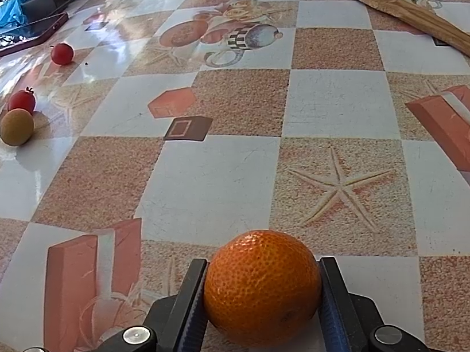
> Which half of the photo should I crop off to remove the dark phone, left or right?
left
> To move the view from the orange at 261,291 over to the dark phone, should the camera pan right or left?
left
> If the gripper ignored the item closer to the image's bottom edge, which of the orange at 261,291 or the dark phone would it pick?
the dark phone
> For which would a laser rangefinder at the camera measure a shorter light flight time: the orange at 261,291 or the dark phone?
the orange
